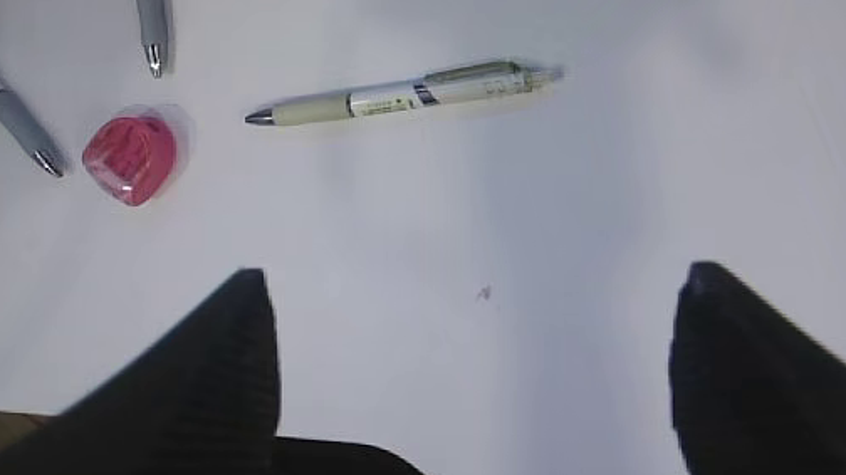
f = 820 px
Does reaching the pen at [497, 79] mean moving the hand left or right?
right
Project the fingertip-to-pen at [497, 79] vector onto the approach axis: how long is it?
about 23.6 cm
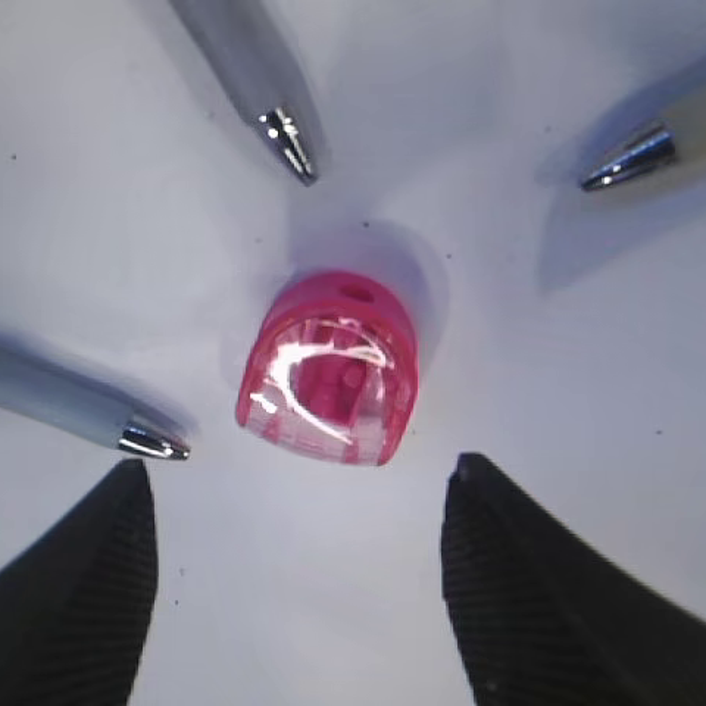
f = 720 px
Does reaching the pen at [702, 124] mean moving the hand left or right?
right
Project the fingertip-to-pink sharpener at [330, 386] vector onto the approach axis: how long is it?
about 3.1 cm
